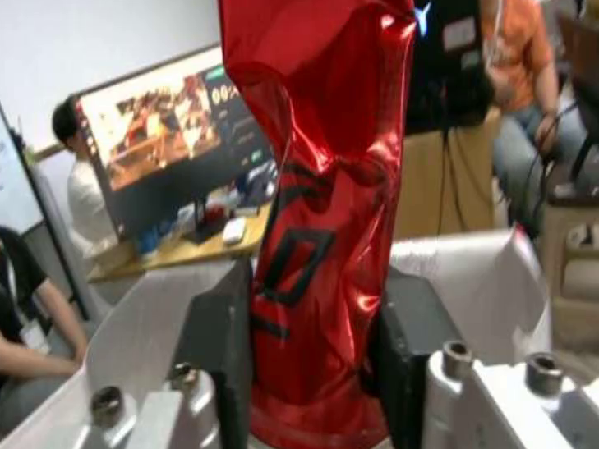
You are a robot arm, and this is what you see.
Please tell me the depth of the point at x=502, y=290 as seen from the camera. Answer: 254 millimeters
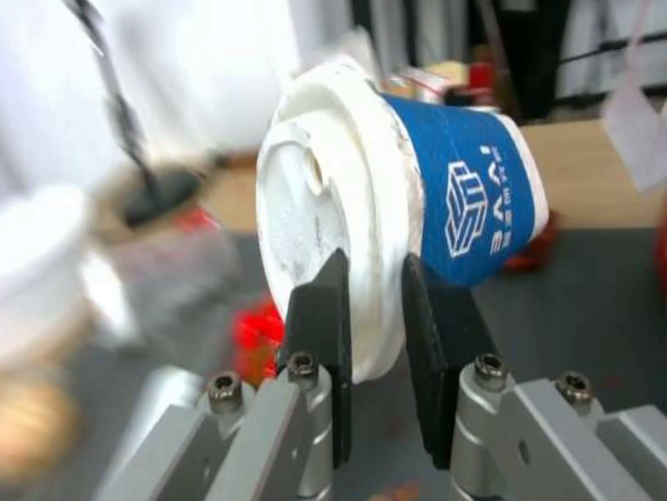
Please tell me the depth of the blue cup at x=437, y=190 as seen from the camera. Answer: 151 millimeters
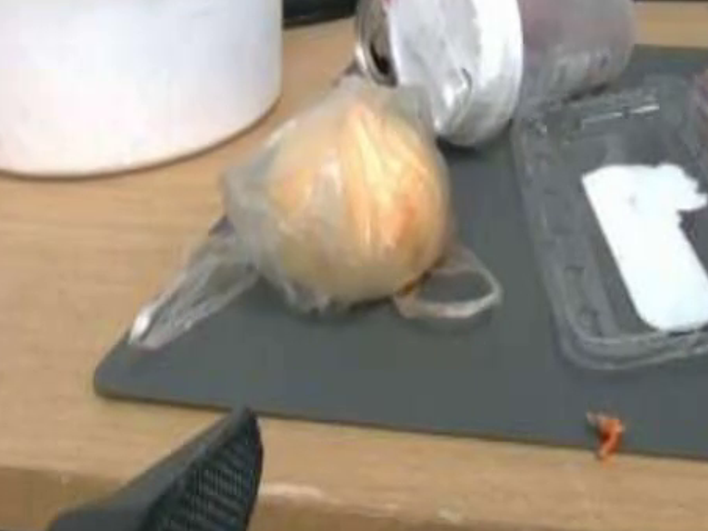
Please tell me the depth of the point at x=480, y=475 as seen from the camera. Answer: 243 millimeters
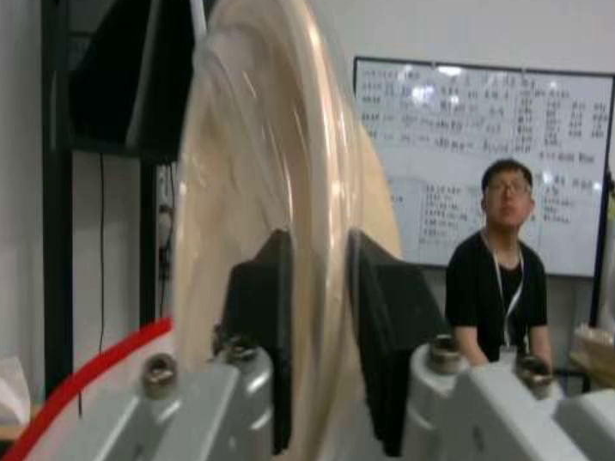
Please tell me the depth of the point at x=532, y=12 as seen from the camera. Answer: 2189 millimeters
